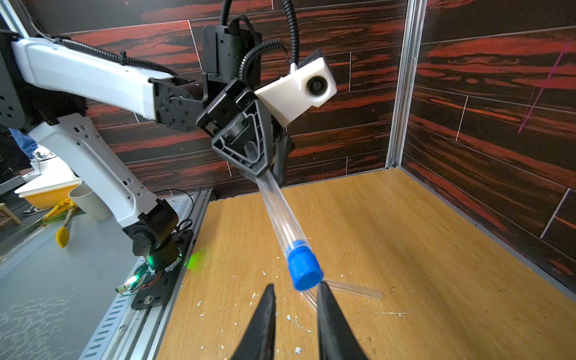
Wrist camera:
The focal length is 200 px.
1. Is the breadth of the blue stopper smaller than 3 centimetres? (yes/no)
Yes.
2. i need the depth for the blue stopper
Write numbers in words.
Ten centimetres.
